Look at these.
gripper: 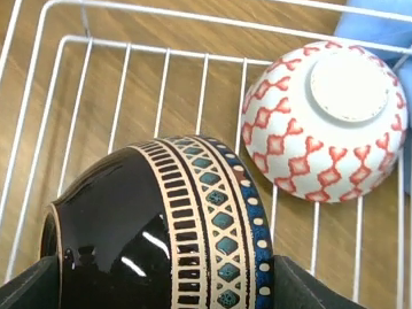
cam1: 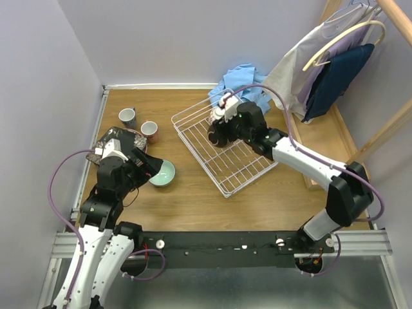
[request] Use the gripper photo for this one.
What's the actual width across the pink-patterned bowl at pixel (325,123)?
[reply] 11 cm or so.
